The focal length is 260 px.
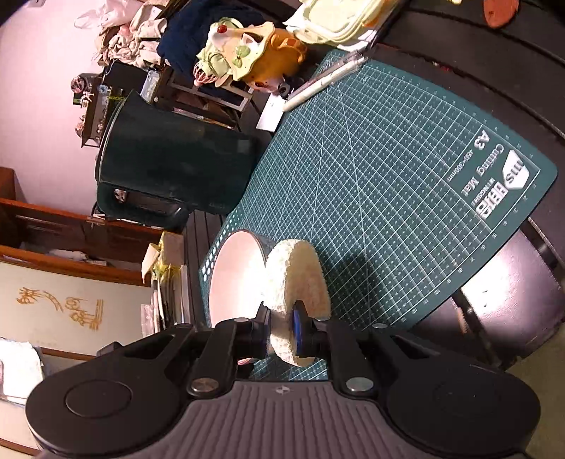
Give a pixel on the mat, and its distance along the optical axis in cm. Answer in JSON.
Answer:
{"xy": [388, 169], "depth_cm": 18.3}

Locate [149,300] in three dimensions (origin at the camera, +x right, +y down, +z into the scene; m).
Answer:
(-1.025, 0.412, 1.794)

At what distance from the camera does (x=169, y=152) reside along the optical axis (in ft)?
1.06

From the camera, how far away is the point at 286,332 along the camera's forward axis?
0.389ft

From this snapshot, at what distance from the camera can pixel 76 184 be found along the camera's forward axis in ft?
6.20

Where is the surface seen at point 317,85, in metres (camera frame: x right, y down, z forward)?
(0.039, -0.186, 0.262)

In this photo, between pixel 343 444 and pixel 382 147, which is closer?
pixel 343 444

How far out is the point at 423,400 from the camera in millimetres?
46

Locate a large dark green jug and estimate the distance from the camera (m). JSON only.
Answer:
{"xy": [169, 165], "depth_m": 0.330}

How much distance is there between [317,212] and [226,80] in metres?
1.04

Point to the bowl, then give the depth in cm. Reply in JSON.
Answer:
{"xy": [234, 275], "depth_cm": 24.1}

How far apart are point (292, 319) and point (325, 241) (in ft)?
0.41

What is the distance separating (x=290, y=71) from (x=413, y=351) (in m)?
0.36

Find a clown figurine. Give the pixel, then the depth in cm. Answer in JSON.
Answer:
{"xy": [247, 53], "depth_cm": 28.2}

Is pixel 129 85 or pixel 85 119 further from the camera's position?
pixel 85 119

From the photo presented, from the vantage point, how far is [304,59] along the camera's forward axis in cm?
30.4

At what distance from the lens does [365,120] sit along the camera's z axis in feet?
0.68

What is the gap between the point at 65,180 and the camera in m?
1.82

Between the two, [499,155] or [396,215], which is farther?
[396,215]

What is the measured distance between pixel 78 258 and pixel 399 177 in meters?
3.16

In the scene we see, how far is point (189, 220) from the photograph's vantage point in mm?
631

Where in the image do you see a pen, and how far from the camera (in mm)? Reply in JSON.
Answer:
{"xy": [323, 82], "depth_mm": 255}
